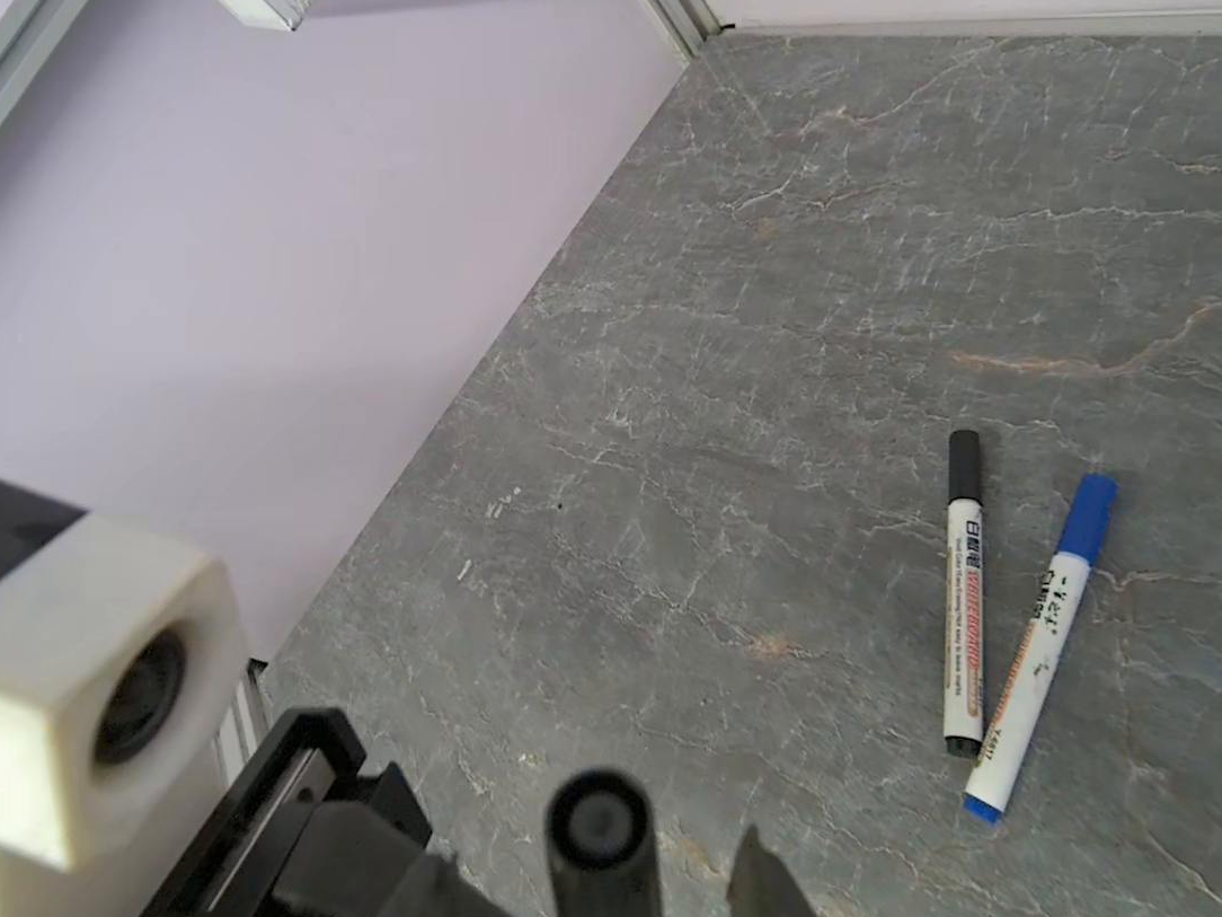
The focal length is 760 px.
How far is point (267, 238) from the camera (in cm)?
61.3
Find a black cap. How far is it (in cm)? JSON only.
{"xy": [600, 832], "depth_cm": 8.4}
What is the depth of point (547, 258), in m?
0.73
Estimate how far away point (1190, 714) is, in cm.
27.0
